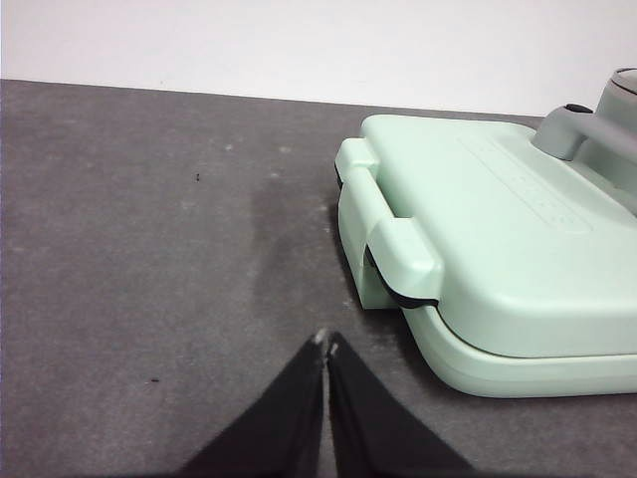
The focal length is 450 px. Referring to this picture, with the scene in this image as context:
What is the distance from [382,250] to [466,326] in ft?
0.197

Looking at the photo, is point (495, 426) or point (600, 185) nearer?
point (495, 426)

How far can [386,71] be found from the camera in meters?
0.691

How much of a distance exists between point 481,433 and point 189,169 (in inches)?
13.88

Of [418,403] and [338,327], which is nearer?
[418,403]

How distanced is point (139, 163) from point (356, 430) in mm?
435

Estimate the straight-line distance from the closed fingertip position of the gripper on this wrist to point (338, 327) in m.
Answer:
0.174

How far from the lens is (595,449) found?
9.49 inches

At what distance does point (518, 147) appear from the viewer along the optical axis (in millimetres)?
357

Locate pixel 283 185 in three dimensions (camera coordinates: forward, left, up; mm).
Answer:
(452, 43, 54)

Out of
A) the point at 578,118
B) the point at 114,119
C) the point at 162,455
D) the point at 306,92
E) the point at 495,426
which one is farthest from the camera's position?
the point at 306,92

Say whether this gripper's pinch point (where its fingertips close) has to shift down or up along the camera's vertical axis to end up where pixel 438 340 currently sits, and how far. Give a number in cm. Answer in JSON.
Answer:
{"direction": "down", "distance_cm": 2.1}

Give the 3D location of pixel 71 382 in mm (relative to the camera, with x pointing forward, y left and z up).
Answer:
(237, 133, -75)

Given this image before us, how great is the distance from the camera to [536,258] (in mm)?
227

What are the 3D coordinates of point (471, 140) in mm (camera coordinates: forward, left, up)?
(360, -115, 78)

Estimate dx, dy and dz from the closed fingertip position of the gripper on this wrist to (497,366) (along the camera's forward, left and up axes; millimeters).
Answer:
(93, -81, -31)

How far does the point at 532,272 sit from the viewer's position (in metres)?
0.217

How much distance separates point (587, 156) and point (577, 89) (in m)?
0.519

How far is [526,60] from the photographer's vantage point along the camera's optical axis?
71.5 cm

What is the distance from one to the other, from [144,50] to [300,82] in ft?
0.710

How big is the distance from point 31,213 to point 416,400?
321 millimetres

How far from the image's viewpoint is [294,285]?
325 mm

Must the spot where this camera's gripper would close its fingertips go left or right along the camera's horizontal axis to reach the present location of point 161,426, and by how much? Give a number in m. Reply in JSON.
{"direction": "left", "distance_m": 0.082}

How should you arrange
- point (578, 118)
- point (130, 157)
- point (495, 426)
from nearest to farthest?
point (495, 426) → point (578, 118) → point (130, 157)

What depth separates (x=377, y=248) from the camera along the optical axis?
0.837ft

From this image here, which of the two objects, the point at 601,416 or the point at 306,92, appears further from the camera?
the point at 306,92

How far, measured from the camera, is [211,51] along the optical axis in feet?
2.067
